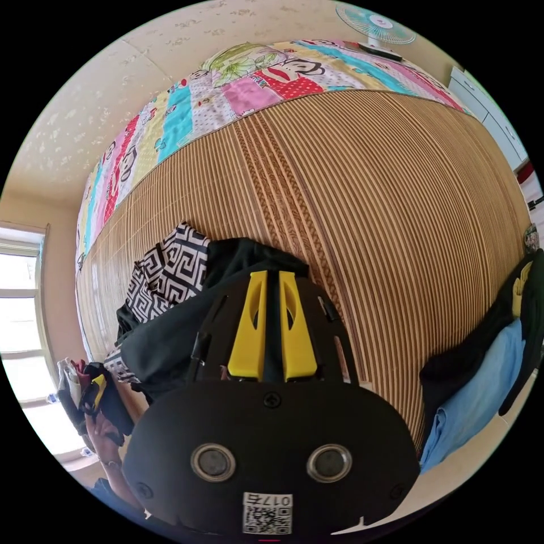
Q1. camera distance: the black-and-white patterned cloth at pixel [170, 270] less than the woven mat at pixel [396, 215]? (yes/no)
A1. No

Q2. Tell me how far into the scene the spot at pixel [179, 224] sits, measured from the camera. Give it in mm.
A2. 229

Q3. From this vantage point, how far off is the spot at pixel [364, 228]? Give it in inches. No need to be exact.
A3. 7

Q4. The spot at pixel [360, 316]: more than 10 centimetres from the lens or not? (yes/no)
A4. Yes

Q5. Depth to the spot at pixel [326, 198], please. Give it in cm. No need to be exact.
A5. 18

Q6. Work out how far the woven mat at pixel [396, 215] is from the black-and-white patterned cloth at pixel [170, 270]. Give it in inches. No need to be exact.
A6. 14

